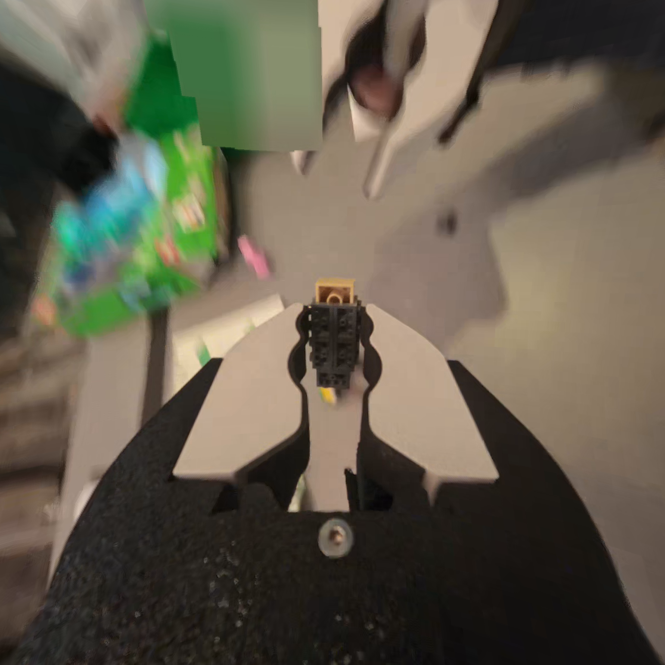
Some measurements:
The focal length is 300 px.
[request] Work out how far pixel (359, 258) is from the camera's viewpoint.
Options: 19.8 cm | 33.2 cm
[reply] 33.2 cm
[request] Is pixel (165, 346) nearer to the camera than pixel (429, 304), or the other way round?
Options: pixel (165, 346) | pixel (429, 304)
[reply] pixel (429, 304)
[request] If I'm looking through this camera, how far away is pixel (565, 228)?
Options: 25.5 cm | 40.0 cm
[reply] 25.5 cm
